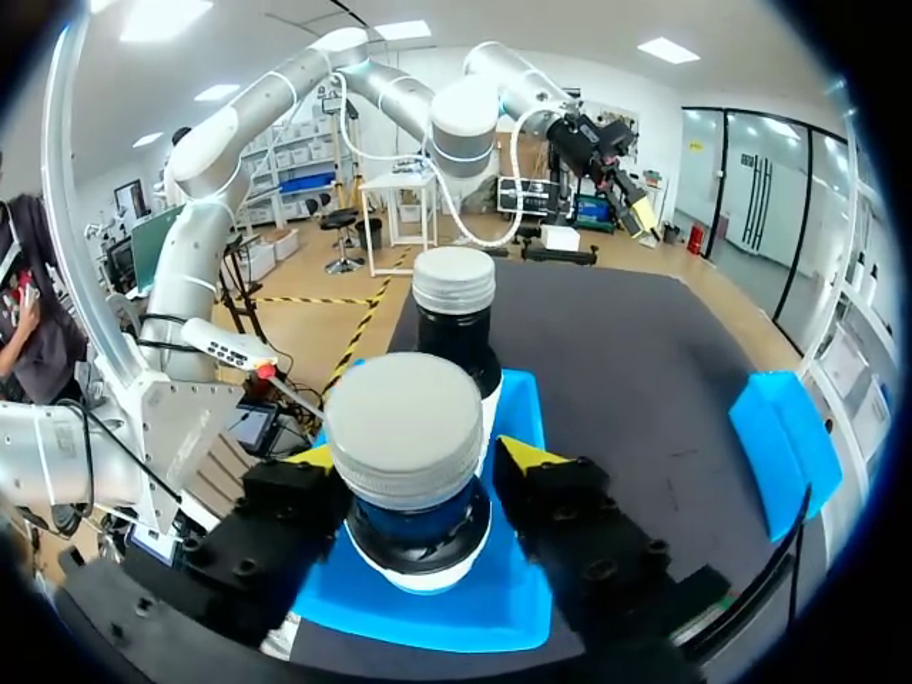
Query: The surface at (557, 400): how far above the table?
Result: 0 mm
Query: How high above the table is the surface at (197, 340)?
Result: 73 mm
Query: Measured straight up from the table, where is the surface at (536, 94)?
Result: 345 mm
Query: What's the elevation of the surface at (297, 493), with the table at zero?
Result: 189 mm
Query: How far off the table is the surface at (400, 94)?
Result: 366 mm
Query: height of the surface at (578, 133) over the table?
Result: 291 mm
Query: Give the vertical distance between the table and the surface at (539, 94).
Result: 346 mm
